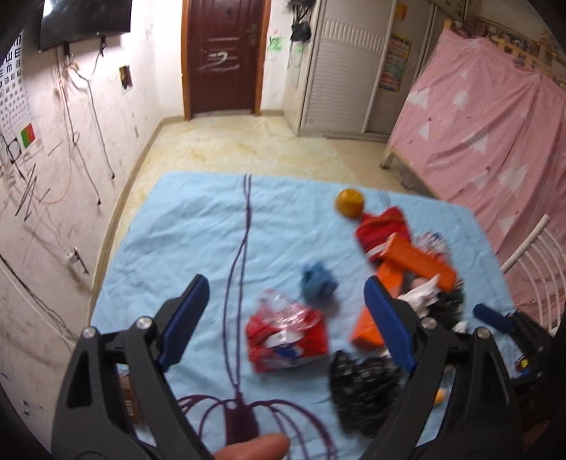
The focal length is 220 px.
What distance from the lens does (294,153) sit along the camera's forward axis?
1828 mm

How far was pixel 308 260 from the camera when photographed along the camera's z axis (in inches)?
8.78

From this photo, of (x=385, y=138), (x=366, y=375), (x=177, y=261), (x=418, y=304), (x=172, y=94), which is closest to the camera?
(x=366, y=375)

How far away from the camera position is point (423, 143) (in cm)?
135.6

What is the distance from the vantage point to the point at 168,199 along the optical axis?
0.819ft

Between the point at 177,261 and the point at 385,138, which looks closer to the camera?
the point at 177,261

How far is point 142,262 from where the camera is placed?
0.19 m

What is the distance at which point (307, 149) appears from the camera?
1916 millimetres

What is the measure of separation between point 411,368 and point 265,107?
2722 mm

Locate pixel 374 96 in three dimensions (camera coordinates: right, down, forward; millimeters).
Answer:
(915, -1320, 1847)

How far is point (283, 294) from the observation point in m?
0.19

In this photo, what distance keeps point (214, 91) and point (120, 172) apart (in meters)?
1.49

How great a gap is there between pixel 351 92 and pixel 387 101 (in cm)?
51.4

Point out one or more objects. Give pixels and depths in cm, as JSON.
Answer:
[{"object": "light blue bedsheet", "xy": [170, 226], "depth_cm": 22.2}, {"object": "crumpled red wrapper", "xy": [287, 336], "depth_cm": 14.0}]

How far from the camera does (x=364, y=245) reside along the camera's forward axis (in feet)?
0.77

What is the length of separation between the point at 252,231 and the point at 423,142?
1684 millimetres

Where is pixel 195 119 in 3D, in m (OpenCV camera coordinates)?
(-1.063, -1.220, 2.182)
